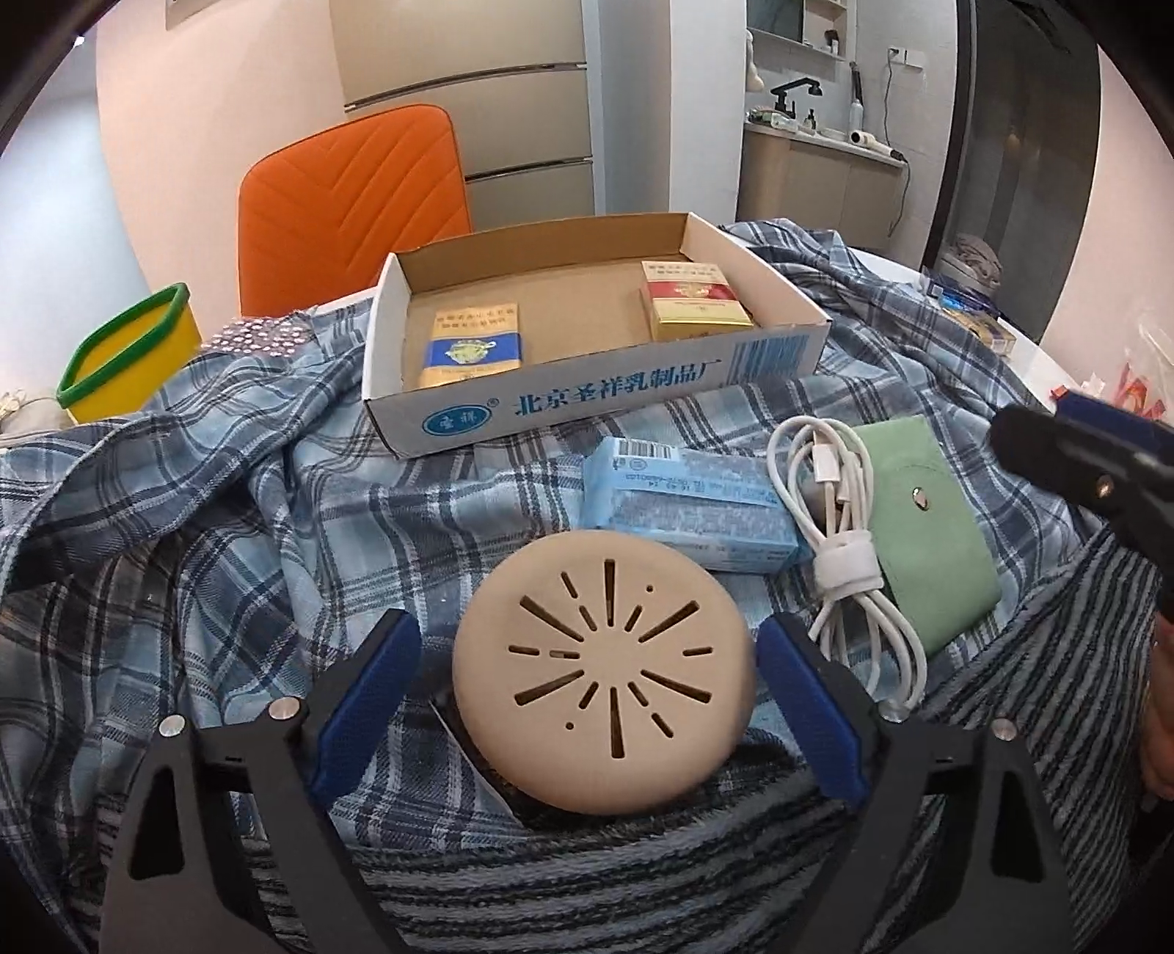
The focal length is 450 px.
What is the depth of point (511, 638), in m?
0.108
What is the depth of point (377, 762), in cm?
11.5
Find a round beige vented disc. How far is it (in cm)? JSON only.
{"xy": [606, 672], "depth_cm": 10.6}
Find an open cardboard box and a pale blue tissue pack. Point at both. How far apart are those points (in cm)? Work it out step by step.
Open cardboard box: at (595, 390), depth ~ 20.2 cm
Pale blue tissue pack: at (690, 507), depth ~ 14.8 cm
Difference in the image plane ~ 6.0 cm
Depth difference = 20.2 - 14.8 = 5.4 cm
Distance = sqrt(difference in the image plane**2 + depth difference**2) = sqrt(6.0**2 + 5.4**2) = 8.1 cm
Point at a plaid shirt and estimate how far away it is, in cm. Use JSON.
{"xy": [221, 529], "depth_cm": 15.8}
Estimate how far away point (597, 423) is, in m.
0.212
